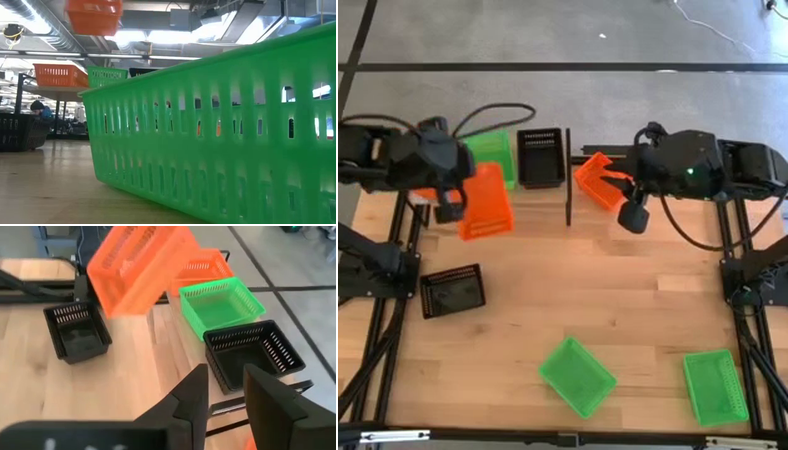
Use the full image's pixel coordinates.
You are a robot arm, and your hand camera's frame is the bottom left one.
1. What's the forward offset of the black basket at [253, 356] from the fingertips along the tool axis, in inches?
approx. 12.7 in
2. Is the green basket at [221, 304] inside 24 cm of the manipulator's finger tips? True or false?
false
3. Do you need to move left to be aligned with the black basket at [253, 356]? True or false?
false
